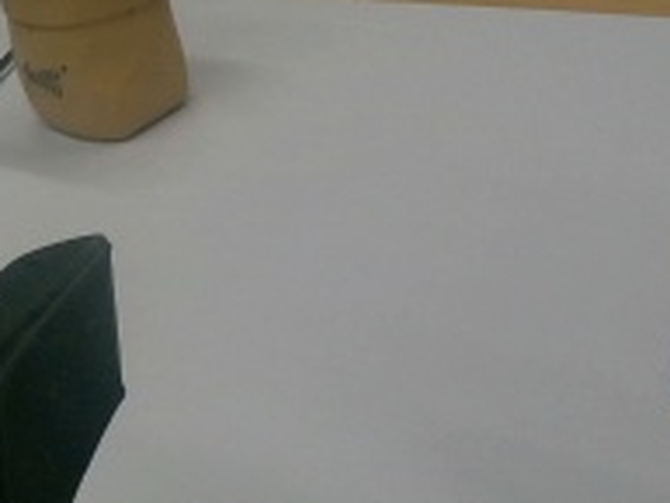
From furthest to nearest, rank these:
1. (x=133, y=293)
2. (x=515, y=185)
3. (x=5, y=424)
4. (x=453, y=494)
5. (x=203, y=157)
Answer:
1. (x=203, y=157)
2. (x=515, y=185)
3. (x=133, y=293)
4. (x=453, y=494)
5. (x=5, y=424)

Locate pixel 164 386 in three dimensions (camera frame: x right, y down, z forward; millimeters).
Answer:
(-51, 41, 226)

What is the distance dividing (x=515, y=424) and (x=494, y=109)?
0.180m

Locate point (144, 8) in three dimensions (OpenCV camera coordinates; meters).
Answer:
(-0.085, -0.108, 0.334)

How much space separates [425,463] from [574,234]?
0.351ft

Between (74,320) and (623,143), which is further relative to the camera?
(623,143)

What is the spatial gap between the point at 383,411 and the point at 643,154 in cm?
16.0

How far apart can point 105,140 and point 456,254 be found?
185 millimetres

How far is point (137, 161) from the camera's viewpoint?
1.111 feet

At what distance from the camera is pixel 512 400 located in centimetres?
20.4

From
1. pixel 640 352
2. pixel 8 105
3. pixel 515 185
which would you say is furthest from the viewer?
pixel 8 105

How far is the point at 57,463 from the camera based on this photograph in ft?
0.264

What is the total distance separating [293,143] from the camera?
0.333m

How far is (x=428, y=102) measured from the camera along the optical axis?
13.79 inches

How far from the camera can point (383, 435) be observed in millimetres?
201

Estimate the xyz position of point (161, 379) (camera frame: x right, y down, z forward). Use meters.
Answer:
(-0.052, 0.039, 0.227)

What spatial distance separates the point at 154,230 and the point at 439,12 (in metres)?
0.235

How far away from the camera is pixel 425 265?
0.256 meters

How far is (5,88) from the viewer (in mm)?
427

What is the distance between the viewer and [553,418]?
19.8 cm

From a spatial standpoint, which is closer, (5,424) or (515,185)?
(5,424)

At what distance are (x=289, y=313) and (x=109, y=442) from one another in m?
0.068
